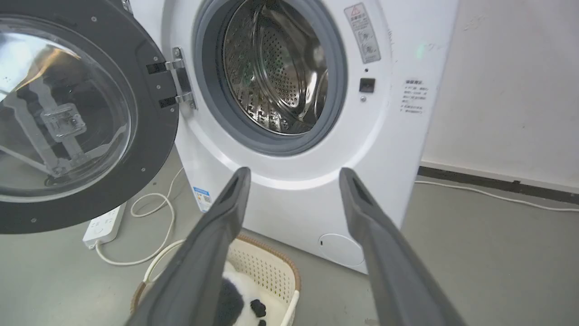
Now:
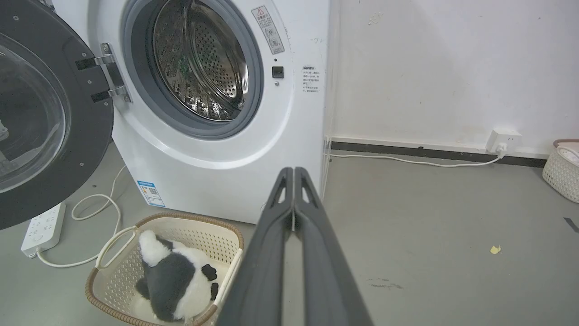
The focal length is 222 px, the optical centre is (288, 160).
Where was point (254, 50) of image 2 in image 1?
[341, 58]
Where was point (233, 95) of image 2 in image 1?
[295, 104]
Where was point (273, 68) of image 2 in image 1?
[362, 79]
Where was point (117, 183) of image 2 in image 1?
[174, 184]
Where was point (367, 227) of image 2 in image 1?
[446, 277]
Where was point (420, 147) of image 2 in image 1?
[516, 182]
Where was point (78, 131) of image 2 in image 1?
[142, 137]
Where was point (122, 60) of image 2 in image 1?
[192, 66]
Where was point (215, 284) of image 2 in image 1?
[263, 322]
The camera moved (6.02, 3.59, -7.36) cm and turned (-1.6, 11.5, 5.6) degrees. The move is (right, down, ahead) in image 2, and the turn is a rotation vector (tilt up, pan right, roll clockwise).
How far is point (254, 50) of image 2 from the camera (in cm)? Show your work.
Match in image 1: (341, 58)
Lens distortion: small
Corrected for the turn = (341, 58) rotated by (1.6, -11.5, -5.6) degrees = (286, 50)
Disparity in x = 286 - 254 = 32 px
Pixels from centre = 286 - 288 = -2 px
Depth = (focal length * move right - pixels from centre * move ahead) / disparity = (222 * 6.02 - (-2) * (-7.36)) / 32 = (1336.44 - 14.72) / 32 = 1321.72 / 32 = 41.3 cm
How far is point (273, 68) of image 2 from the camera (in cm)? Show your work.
Match in image 1: (362, 79)
Lens distortion: small
Corrected for the turn = (362, 79) rotated by (1.6, -11.5, -5.6) degrees = (307, 71)
Disparity in x = 307 - 273 = 34 px
Pixels from centre = 307 - 288 = 19 px
Depth = (focal length * move right - pixels from centre * move ahead) / disparity = (222 * 6.02 - 19 * (-7.36)) / 34 = (1336.44 - (-139.84)) / 34 = 1476.28 / 34 = 43.4 cm
